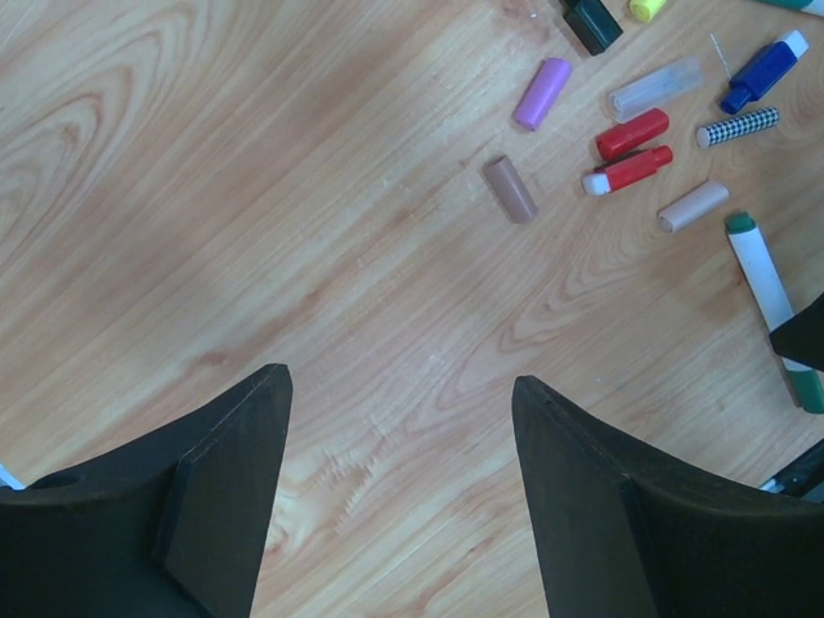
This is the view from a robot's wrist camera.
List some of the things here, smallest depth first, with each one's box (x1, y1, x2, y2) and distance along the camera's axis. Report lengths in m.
purple cylinder: [514, 58, 573, 131]; 0.240 m
blue marker cap: [720, 31, 809, 115]; 0.247 m
brown cylinder: [483, 156, 538, 224]; 0.250 m
red marker cap: [596, 108, 670, 161]; 0.250 m
clear plastic tube: [609, 57, 703, 122]; 0.250 m
black checkered cylinder: [697, 107, 780, 148]; 0.254 m
dark green cap: [726, 212, 757, 234]; 0.269 m

